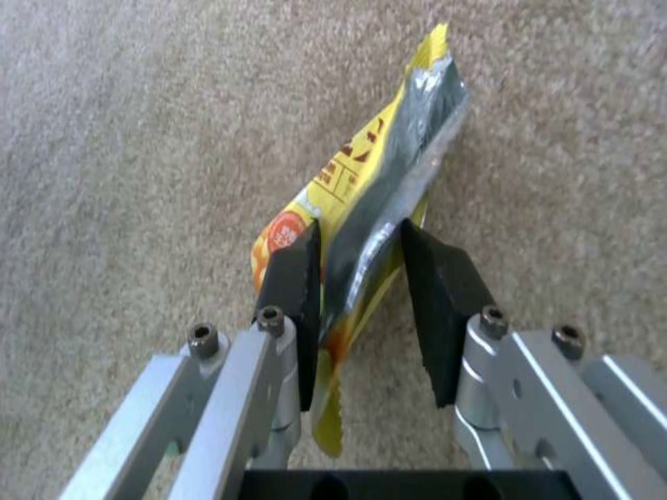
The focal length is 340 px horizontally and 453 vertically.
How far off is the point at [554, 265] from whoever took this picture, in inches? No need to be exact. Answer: about 5 inches
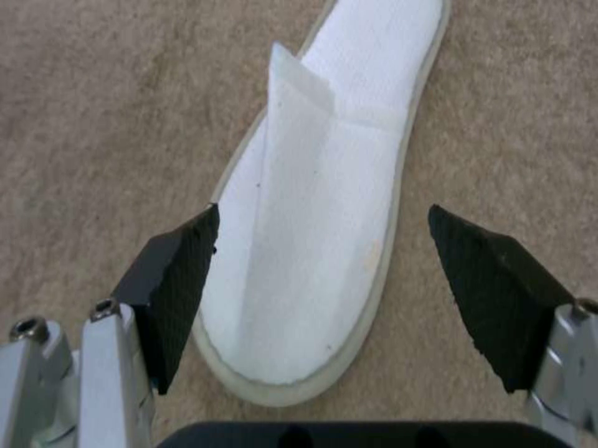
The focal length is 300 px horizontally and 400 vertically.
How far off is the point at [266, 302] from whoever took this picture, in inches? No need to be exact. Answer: about 6 inches
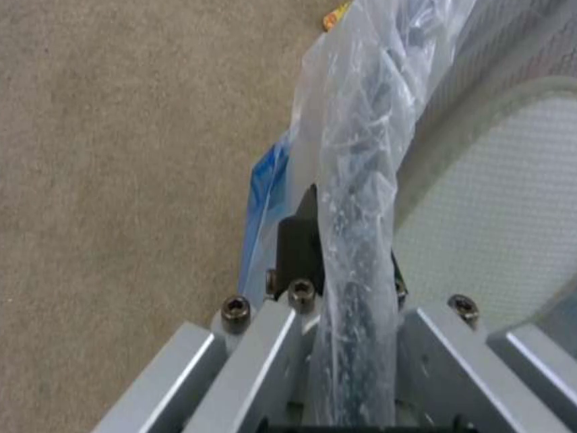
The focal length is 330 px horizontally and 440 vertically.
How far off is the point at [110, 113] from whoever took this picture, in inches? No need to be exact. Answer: about 16 inches
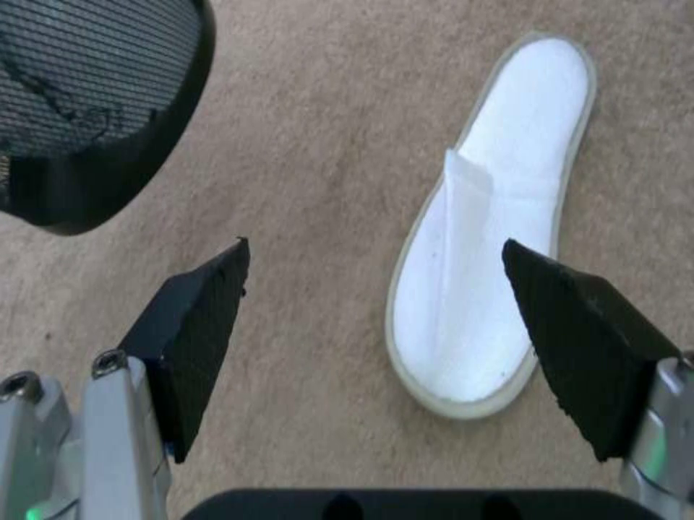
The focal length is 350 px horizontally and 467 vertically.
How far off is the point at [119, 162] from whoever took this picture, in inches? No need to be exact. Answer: about 9 inches
